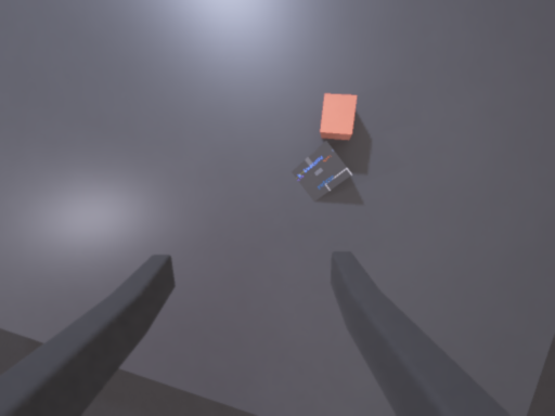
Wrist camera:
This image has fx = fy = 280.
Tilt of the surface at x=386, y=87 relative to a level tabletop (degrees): 0°
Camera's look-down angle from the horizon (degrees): 78°
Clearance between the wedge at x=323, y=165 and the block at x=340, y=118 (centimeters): 0.7 centimeters
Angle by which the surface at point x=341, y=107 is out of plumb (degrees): 90°
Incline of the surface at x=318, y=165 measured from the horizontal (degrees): 32°
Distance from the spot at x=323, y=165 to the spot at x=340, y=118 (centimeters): 5.4 centimeters
